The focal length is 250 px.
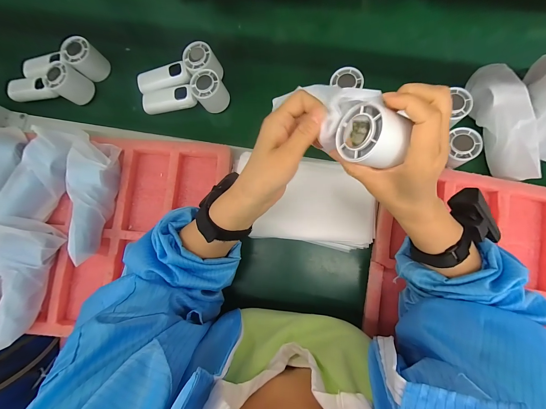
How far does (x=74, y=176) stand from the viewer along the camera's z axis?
0.392 meters

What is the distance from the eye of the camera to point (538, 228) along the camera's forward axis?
0.393m

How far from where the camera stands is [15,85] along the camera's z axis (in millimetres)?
453

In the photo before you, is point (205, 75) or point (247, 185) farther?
point (205, 75)

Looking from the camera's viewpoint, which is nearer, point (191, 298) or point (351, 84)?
point (191, 298)

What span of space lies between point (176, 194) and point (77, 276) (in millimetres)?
214

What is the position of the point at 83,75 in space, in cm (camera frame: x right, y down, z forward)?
(-35.7, -24.4, 46.2)

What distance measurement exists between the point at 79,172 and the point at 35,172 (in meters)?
0.079

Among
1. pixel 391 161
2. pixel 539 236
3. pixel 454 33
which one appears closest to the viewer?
pixel 391 161

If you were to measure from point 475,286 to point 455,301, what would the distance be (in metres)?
0.027

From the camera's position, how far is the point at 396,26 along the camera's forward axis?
0.589 metres

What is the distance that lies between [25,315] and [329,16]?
32.41 inches

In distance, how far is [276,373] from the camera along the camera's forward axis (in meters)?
0.247

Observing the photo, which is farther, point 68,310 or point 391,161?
point 68,310

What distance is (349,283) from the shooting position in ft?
1.365

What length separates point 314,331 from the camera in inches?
12.05

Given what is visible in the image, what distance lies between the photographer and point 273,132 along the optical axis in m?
0.237

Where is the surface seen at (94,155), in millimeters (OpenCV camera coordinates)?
(-278, -76, 382)

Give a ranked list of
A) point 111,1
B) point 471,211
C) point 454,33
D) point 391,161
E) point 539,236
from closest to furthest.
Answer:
1. point 391,161
2. point 471,211
3. point 539,236
4. point 454,33
5. point 111,1

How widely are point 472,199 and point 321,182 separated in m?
0.212

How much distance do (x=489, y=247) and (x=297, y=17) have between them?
0.601m

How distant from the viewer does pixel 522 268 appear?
0.270m

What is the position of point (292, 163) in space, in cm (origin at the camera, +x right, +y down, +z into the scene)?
(1.8, -3.9, 23.4)
